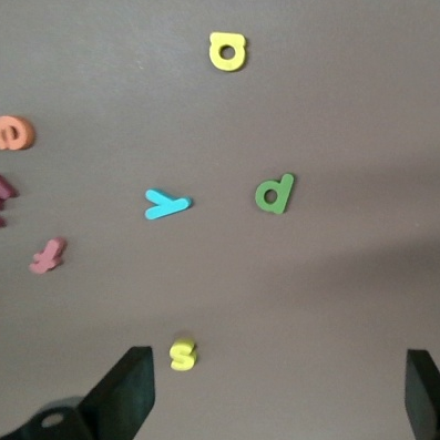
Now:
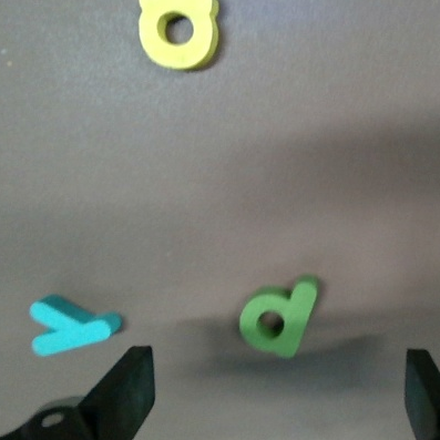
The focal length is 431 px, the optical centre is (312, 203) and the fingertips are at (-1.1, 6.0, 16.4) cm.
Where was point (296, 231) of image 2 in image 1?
[283, 150]
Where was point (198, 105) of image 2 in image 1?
[235, 88]
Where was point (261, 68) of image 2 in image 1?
[265, 70]
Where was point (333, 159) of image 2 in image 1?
[300, 113]
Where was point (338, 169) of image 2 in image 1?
[303, 118]
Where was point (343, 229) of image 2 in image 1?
[306, 149]
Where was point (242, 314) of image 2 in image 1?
[256, 192]
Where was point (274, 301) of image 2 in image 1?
[272, 184]
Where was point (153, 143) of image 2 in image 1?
[212, 106]
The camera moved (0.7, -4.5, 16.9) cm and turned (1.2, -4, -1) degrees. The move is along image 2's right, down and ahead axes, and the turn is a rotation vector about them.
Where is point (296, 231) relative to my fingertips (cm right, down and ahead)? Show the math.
In image 1: (283, 150)
Lens distortion: small
Corrected for the turn = (283, 150) rotated by (-1.2, 4, 1) degrees = (314, 159)
Parallax in y = 159 − 231 = -72 px
Pixels from centre = 159 − 203 = -44 px
Depth = (focal length × move down − pixels from centre × move ahead) / parallax = (431 × (-4.5) − (-44) × 16.9) / (-72) = (-1939.5 − (-743.6)) / (-72) = -1195.9 / (-72) = 16.6 cm
Right of the camera = (x − centre x) × depth / focal length = (296 − 312) × 16.6 / 431 = -0.6 cm
Down from the camera = (y − centre y) × depth / focal length = (231 − 203) × 16.6 / 431 = 1.1 cm
From the fingertips = (right, down, depth) − fingertips = (-0.6, 1.1, 16.6) − (-1.1, 6.0, 16.4) = (0.5, -4.9, 0.2) cm
Between the fingers? no
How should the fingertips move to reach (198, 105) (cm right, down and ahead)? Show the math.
In image 1: (235, 88)
Lens distortion: small
Corrected for the turn = (235, 88) rotated by (-1.2, 4, 1) degrees = (268, 98)
Parallax in x = 268 − 198 = 70 px
Pixels from centre = 268 − 312 = -44 px
Depth = (focal length × move right − pixels from centre × move ahead) / parallax = (431 × 0.7 − (-44) × 16.9) / 70 = (301.7 − (-743.6)) / 70 = 1045.3 / 70 = 14.9 cm
Right of the camera = (x − centre x) × depth / focal length = (198 − 312) × 14.9 / 431 = -3.9 cm
Down from the camera = (y − centre y) × depth / focal length = (105 − 203) × 14.9 / 431 = -3.4 cm
From the fingertips = (right, down, depth) − fingertips = (-3.9, -3.4, 14.9) − (-1.1, 6.0, 16.4) = (-2.8, -9.4, -1.5) cm
Between the fingers? no
